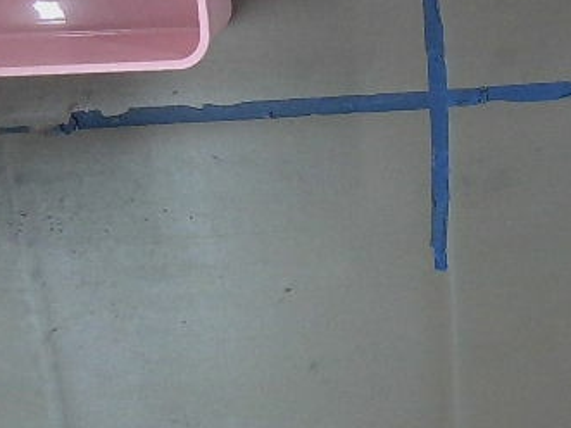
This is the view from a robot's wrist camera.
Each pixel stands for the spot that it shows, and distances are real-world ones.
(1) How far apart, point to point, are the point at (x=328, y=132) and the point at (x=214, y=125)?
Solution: 6 centimetres
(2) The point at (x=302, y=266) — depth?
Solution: 48 centimetres
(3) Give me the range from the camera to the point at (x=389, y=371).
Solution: 49 centimetres
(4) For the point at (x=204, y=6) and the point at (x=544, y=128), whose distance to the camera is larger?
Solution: the point at (x=544, y=128)
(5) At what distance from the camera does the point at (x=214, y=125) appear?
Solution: 46 centimetres
